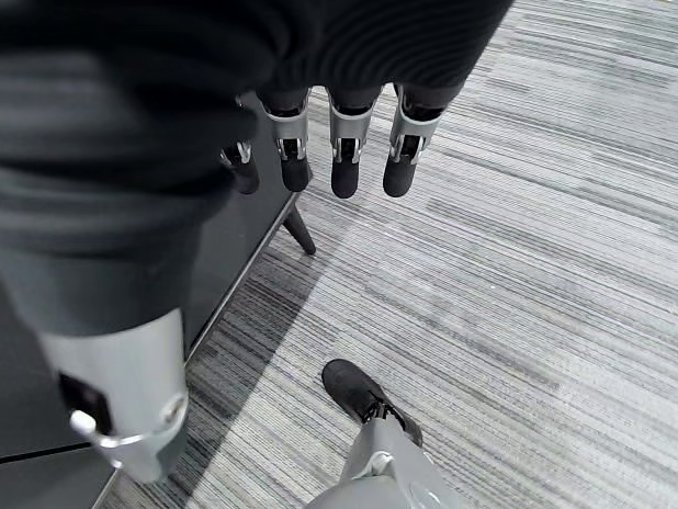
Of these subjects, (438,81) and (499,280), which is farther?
(499,280)

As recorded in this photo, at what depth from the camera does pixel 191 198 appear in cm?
6.6

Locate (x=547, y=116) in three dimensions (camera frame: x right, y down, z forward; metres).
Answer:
(0.408, -0.269, 0.721)

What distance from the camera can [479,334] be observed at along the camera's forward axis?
580 mm

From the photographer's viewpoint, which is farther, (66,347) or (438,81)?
(438,81)

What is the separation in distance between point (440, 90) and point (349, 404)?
517mm

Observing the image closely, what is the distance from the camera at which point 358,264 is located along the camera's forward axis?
2.180 feet

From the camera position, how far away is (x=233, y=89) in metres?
0.065

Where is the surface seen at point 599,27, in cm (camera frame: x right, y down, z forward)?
(55.2, -48.0, 78.4)

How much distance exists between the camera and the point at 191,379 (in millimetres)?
632

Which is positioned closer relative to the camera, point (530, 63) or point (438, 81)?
point (438, 81)

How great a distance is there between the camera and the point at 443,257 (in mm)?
641

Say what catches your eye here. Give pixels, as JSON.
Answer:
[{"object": "striped floor", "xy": [554, 264]}]

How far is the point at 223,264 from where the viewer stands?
15.65 inches

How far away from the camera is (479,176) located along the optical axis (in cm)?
69.4

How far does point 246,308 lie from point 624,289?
2.100ft

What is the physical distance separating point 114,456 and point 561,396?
611 millimetres

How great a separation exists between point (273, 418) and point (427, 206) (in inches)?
18.91
